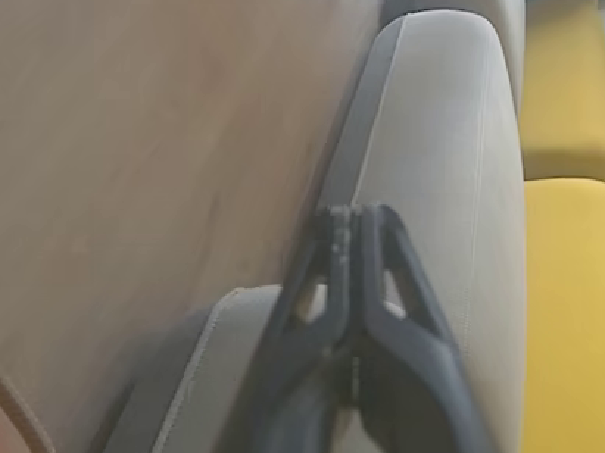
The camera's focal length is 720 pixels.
Estimate the camera's range to point column 264, row 180. A rough figure will do.
around 1.2 m
Estimate the camera's range to point column 451, row 21. A rough figure will do.
around 1.7 m
Estimate the camera's range to point column 379, row 112. A rough figure will do.
around 1.5 m
Estimate the camera's range to point column 557, row 243. A rough figure will do.
around 2.1 m
Estimate the camera's range to point column 542, row 452. A rough figure will do.
around 1.7 m
Estimate the camera's range to point column 549, row 194. A rough figure will do.
around 2.2 m
Depth of point column 264, row 19 from the viewer? A rough figure will do.
around 1.3 m
